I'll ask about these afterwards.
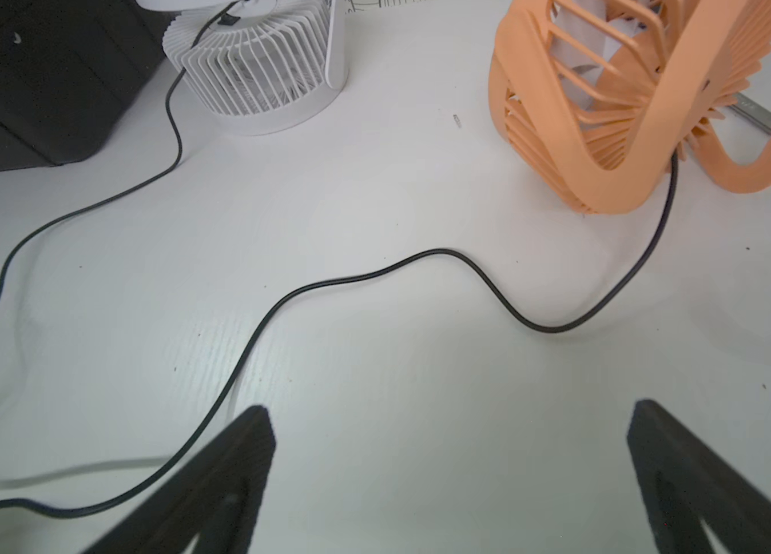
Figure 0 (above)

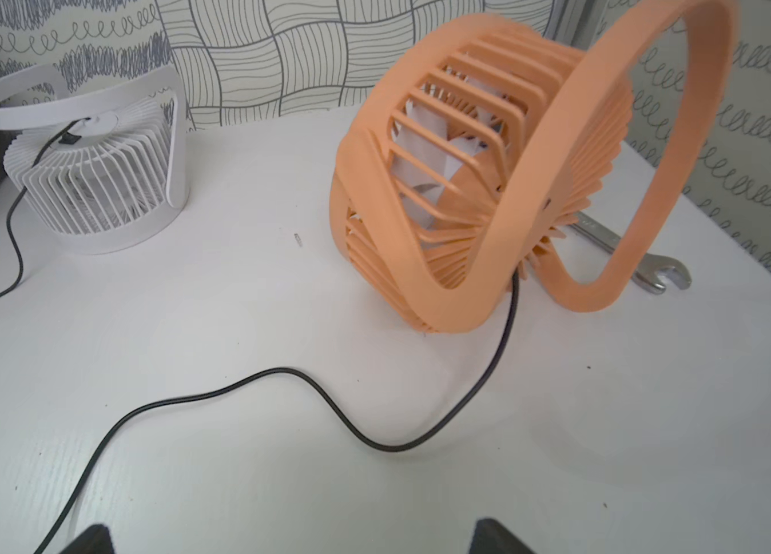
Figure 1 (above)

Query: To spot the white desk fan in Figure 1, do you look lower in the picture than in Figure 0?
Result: yes
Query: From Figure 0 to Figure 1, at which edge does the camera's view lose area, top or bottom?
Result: bottom
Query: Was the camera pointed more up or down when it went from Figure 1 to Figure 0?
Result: down
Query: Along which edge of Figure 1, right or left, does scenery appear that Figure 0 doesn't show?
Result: right
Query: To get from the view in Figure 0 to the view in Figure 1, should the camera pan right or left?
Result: right
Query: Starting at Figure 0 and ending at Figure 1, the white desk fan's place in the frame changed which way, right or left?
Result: left
